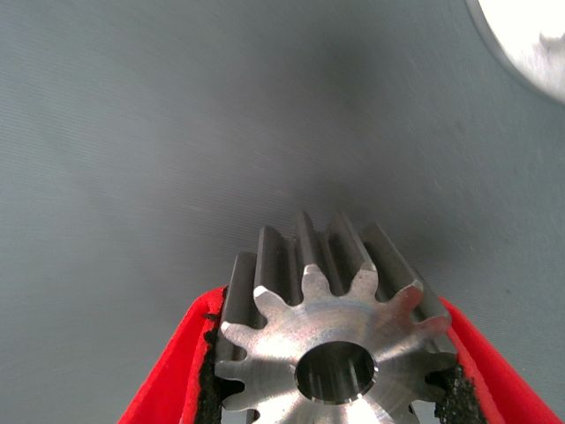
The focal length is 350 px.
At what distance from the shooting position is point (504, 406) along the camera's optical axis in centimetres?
6.0

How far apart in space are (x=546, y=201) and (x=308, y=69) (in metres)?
0.11

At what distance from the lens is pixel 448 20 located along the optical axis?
110 millimetres

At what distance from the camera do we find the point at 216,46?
0.11 meters

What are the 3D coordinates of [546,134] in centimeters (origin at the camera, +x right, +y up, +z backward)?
(9.6, 3.0, -12.7)

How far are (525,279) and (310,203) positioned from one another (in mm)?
107

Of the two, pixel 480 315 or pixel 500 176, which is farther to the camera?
pixel 480 315

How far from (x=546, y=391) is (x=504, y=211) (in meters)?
0.12

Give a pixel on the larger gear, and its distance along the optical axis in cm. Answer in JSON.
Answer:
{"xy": [335, 327], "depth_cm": 6.6}

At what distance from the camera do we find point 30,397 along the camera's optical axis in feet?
0.59

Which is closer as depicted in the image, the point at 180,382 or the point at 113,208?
the point at 180,382

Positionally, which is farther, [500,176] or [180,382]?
[500,176]

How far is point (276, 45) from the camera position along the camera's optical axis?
0.369 feet

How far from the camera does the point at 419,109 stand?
0.12 metres

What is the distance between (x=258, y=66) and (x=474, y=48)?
73mm

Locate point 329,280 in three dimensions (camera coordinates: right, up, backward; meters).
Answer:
(0.008, -0.012, -0.066)

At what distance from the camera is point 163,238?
0.14 m

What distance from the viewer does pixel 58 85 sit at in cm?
11.6
